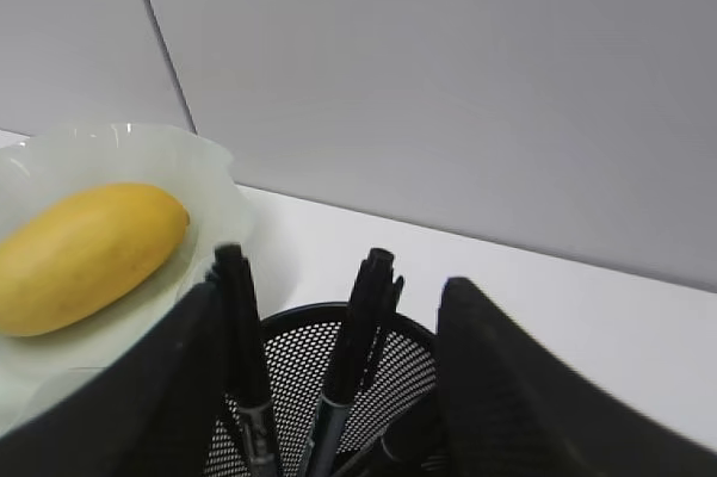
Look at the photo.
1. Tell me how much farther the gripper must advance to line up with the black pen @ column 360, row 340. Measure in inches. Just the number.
1.3
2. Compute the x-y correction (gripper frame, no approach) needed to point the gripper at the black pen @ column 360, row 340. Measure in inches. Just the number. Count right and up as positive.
0.3, -1.1
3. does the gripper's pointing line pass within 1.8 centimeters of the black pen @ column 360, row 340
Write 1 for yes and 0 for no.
0
